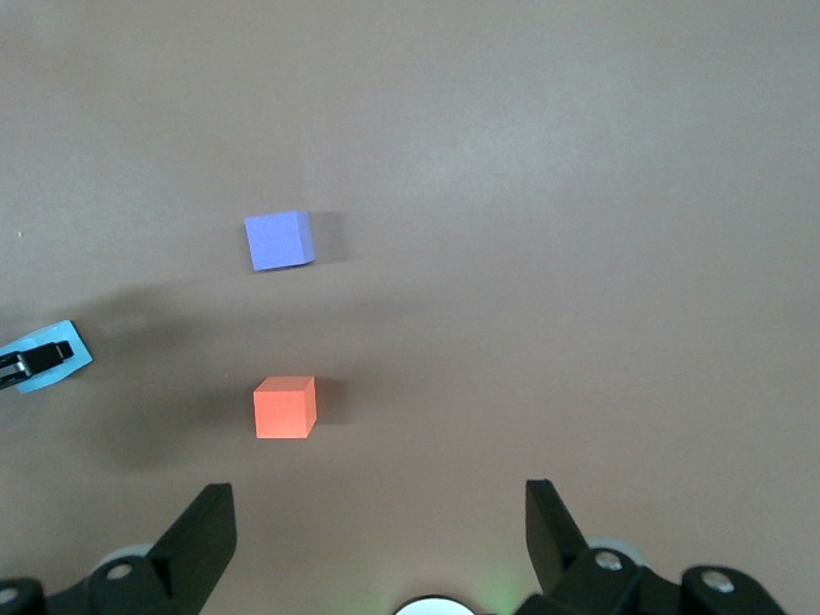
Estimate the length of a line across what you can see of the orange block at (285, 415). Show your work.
Physical size ≈ 7.5 cm
Opposite edges: (285, 377), (285, 437)
Size in the image = 437 - 377 = 60 px
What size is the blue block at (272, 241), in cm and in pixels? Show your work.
Physical size ≈ 7.2 cm
Opposite edges: (248, 245), (310, 235)
Size in the image = √((310 - 248)² + (245 - 235)²) = 63 px
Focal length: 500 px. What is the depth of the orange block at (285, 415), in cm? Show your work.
Depth = focal length × physical size / size in the image = 500 × 7.5 / 60 = 62.5 cm
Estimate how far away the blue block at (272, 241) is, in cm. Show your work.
Depth = focal length × physical size / size in the image = 500 × 7.2 / 63 = 57.1 cm
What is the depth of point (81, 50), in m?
0.58
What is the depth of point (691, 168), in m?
0.59
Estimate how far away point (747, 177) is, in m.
0.59
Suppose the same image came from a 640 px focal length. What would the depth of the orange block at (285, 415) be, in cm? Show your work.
Depth = focal length × physical size / size in the image = 640 × 7.5 / 60 = 80.0 cm
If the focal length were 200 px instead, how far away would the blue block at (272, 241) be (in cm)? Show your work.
Depth = focal length × physical size / size in the image = 200 × 7.2 / 63 = 22.9 cm
